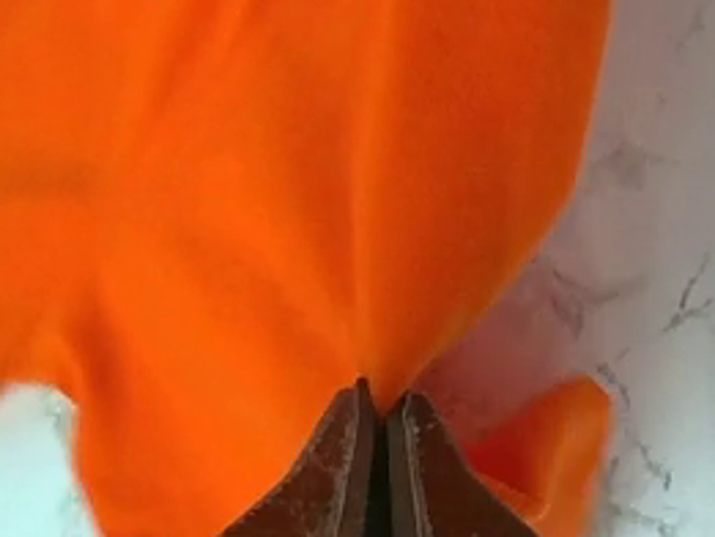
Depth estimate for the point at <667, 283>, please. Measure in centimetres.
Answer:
Roughly 19.9 centimetres from the viewpoint.
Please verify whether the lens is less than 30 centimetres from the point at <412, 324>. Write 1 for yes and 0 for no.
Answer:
1
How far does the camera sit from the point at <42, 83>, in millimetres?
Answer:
Depth: 252 millimetres.
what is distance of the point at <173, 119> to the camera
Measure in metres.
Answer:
The camera is 0.234 metres from the point at <173, 119>.
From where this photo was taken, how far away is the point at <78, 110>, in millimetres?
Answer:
It's 249 millimetres away.
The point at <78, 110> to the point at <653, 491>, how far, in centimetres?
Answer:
Around 15.2 centimetres, point to point.
